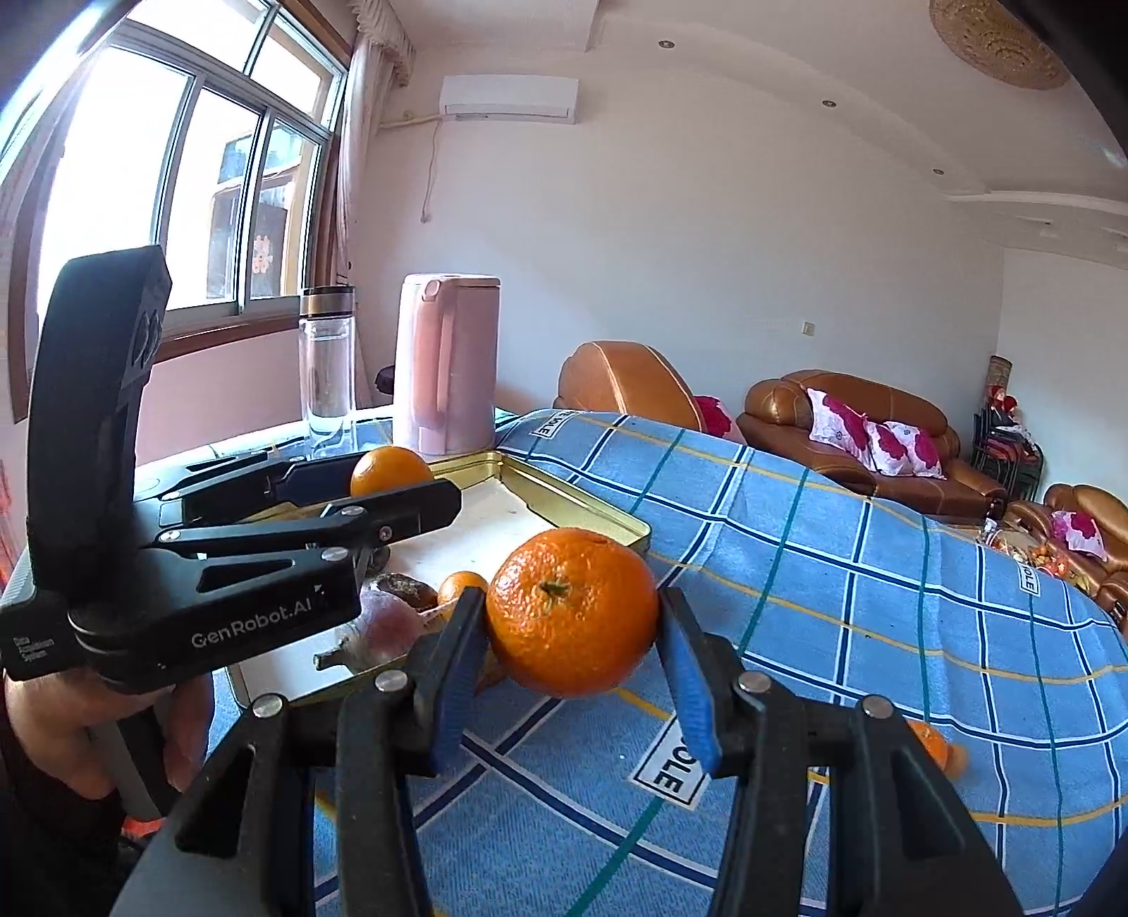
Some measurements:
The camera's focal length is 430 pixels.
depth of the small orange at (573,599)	9.8 cm
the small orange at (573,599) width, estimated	4.2 cm
